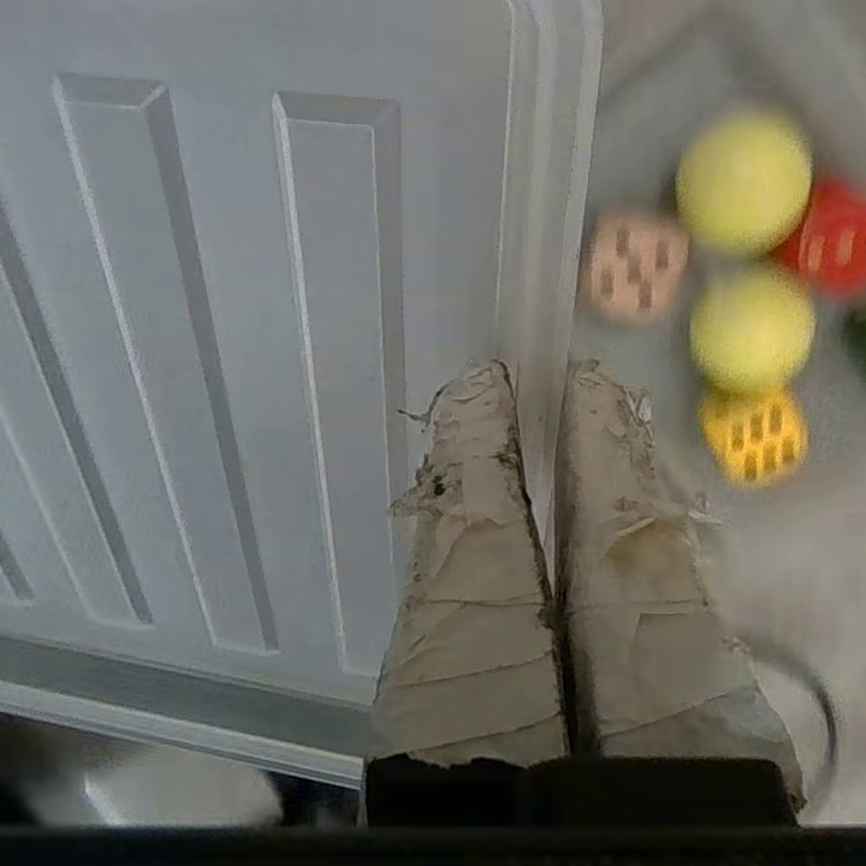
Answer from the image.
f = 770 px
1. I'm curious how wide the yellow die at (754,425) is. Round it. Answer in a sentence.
A grasp on the yellow die at (754,425) requires a jaw opening of about 5 cm.
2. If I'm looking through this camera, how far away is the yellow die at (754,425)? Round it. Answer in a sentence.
From the viewpoint of this photo, the yellow die at (754,425) is 41 cm away.
